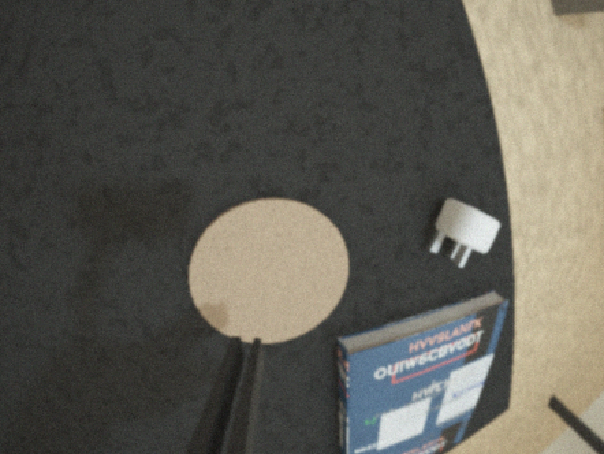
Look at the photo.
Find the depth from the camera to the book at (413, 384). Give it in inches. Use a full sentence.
The camera sees the book at (413, 384) at a depth of 9.8 in.
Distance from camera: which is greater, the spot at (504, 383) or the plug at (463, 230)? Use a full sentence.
In terms of distance to the camera, between the spot at (504, 383) and the plug at (463, 230) the larger belongs to the spot at (504, 383).
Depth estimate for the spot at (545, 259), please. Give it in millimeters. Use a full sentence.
The spot at (545, 259) sits 1217 mm from the camera.
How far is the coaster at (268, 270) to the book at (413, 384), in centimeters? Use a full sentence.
The actual distance between the coaster at (268, 270) and the book at (413, 384) is close to 16.5 cm.
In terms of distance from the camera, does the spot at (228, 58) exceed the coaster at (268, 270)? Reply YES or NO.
NO.
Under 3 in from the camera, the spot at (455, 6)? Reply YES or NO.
NO.
